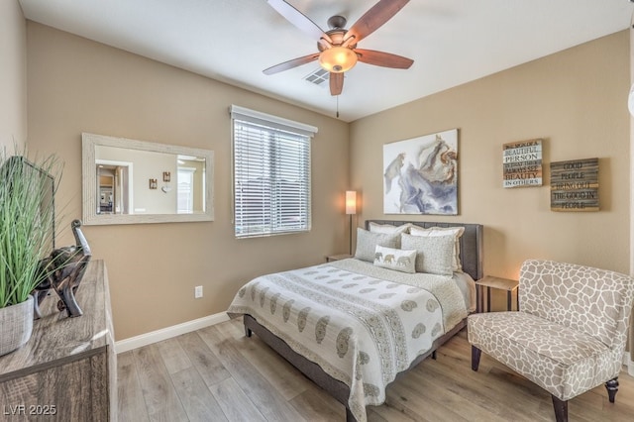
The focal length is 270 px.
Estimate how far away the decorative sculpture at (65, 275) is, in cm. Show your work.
Endpoints: (73, 220), (60, 311)
Actual size ~ 35.0 cm
Apparent size = sqrt((73 - 60)**2 + (311 - 220)**2) = 92 px
Distance from the camera = focal length * actual size / apparent size = 270 * 35.0 / 92 = 102.7 cm
